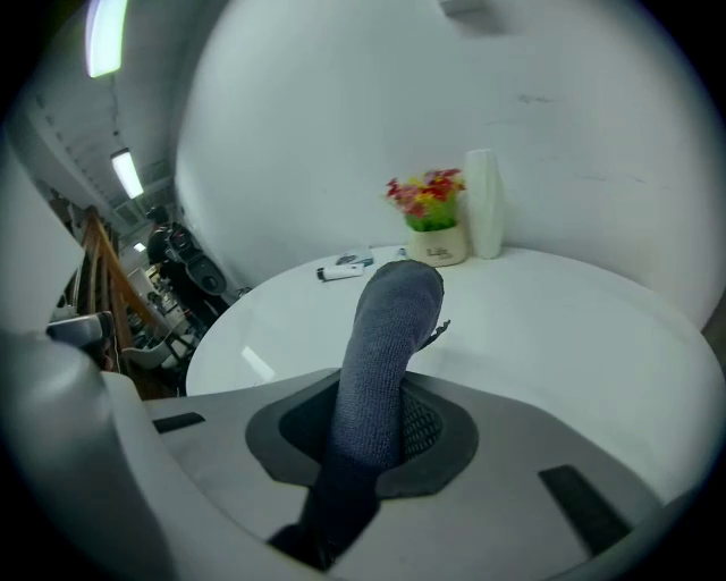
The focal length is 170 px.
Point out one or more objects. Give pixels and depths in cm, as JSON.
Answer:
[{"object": "cloth", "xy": [385, 342], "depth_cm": 8.5}]

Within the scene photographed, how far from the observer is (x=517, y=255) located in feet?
0.953

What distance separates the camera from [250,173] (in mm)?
622

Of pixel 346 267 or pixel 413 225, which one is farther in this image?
pixel 346 267

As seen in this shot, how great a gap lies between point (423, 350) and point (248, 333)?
383mm

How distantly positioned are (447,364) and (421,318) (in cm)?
12.7

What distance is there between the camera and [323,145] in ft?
1.324

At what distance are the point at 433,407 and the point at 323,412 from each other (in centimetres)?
5.3

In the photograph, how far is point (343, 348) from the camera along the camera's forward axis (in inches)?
9.82

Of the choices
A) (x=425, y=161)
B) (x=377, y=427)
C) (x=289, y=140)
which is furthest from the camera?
(x=289, y=140)

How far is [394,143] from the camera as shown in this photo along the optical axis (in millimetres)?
325

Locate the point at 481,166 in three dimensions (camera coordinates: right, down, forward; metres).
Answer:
(0.194, -0.203, 0.219)

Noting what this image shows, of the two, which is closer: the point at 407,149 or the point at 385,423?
the point at 385,423

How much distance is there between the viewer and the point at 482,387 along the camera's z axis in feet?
0.477

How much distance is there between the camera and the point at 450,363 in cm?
18.1

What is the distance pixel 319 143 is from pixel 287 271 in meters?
0.440

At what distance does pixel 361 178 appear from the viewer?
1.379 feet

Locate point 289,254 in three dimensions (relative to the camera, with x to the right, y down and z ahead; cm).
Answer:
(-38.5, -16.7, 82.9)
